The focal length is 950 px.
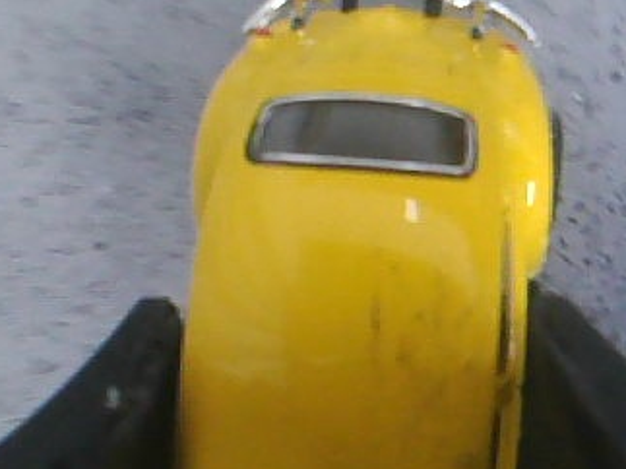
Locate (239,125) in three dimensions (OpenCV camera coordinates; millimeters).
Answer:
(-9, -13, 112)

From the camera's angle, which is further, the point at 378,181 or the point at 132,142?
the point at 132,142

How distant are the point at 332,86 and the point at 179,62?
0.109 m

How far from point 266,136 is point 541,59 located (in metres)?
0.102

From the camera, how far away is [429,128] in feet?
0.344

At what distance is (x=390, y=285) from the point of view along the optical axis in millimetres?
98

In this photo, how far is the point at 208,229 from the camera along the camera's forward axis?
0.351 feet

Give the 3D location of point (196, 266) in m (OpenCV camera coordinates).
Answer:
(-0.013, 0.003, 0.105)

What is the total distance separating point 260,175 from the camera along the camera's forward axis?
105 mm

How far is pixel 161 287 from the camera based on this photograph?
0.213 m

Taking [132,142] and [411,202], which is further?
[132,142]

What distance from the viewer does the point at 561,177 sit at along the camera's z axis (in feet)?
0.625

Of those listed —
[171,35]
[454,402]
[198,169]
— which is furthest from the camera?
[171,35]

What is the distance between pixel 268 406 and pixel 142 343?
0.049 feet

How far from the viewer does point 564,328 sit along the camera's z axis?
0.104m

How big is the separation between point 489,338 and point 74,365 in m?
0.141

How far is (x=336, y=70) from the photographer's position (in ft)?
0.365

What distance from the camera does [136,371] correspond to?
9.5 cm

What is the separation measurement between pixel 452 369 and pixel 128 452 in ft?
0.107

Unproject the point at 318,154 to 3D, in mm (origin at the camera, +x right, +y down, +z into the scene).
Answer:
(1, -9, 105)

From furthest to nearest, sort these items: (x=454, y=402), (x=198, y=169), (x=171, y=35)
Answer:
(x=171, y=35) > (x=198, y=169) > (x=454, y=402)

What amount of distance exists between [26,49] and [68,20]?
12 mm
